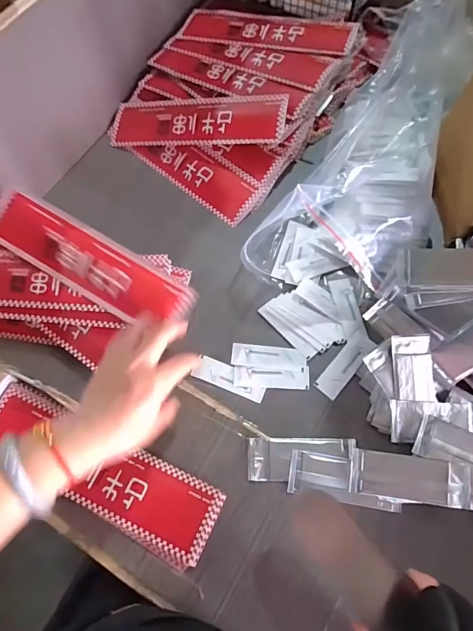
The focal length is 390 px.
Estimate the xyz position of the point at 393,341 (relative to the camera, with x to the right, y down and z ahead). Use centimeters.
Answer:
(18.1, 3.1, 45.6)

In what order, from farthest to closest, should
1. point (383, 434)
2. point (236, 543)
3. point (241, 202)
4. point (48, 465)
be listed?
1. point (241, 202)
2. point (383, 434)
3. point (236, 543)
4. point (48, 465)

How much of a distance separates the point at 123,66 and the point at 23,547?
3.570 feet

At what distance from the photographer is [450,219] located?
51.7cm

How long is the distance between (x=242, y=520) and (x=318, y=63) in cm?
61.8

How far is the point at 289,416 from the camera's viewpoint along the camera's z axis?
1.524 ft

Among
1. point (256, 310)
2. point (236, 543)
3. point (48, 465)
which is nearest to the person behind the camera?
point (48, 465)

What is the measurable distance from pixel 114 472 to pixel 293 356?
25.2cm

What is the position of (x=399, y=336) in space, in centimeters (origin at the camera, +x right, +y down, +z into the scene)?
(19.0, 2.5, 46.0)

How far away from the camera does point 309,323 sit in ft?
1.659

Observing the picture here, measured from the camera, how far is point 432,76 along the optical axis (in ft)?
1.682

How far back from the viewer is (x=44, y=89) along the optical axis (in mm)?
518

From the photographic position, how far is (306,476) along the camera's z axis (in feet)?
1.428

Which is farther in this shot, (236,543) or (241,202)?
(241,202)

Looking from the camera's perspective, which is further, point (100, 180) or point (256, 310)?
point (100, 180)

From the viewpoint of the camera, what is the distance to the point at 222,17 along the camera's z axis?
25.92 inches

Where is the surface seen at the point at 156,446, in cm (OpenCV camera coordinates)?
(-9.3, 15.3, 44.6)

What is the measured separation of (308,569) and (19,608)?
0.876 m

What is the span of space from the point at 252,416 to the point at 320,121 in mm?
472

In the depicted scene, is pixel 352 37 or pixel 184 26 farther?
pixel 184 26

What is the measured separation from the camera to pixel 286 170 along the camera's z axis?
2.002 feet

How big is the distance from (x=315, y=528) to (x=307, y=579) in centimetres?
5.0

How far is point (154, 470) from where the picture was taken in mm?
424
